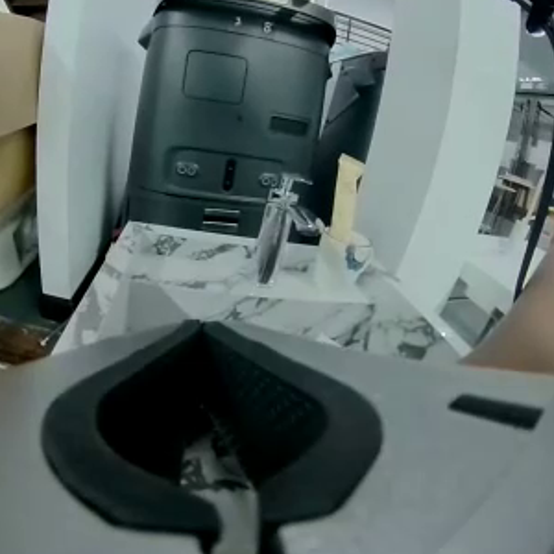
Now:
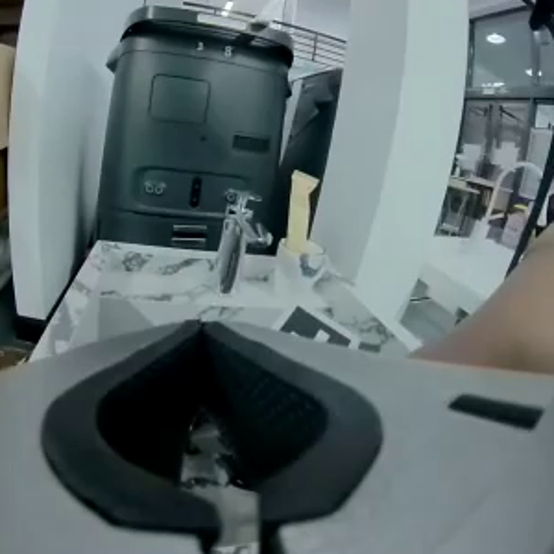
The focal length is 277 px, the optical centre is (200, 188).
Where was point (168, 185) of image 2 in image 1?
[202, 166]
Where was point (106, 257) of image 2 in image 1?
[137, 239]
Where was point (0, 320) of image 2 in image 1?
[26, 298]
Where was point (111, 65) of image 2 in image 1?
[143, 41]
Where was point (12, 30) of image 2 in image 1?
[40, 10]
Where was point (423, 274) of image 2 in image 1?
[464, 272]
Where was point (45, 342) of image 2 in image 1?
[72, 329]
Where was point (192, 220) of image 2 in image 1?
[225, 204]
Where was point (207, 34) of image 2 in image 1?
[246, 8]
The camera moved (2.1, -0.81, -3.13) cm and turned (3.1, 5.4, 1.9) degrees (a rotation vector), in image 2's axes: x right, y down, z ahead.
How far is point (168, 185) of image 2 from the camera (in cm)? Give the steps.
In image 1: (202, 166)
Lens distortion: small
Corrected for the turn = (202, 166) rotated by (-3.1, -5.4, -1.9) degrees = (175, 181)
Parallax in x = 175 - 168 = 7 px, too small to triangulate
Depth ≈ 77.5 cm
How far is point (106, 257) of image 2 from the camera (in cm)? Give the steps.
In image 1: (137, 239)
Lens distortion: small
Corrected for the turn = (137, 239) rotated by (-3.1, -5.4, -1.9) degrees = (110, 259)
Parallax in x = 110 - 106 = 4 px, too small to triangulate
Depth ≈ 43.5 cm
